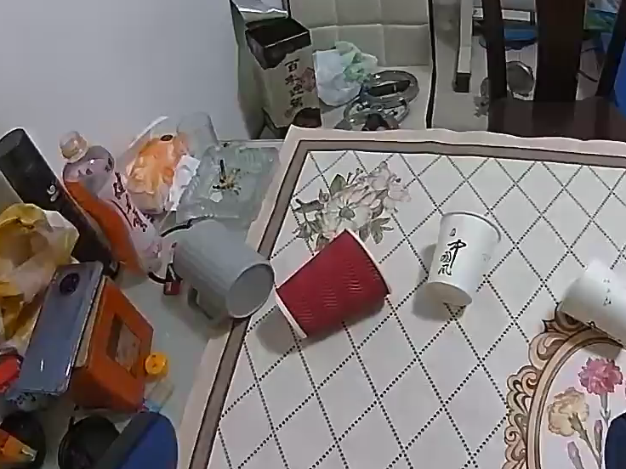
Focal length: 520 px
The distance from the camera to the grey mug is 22.3 inches.
A grasp on the red cup requires a jaw opening of about 4.4 inches.
Along the camera's viewing axis, the patterned cloth is 19.9 inches out.
From the red cup seen at (331, 284) to the grey mug seen at (223, 268) it is 4.9 inches.
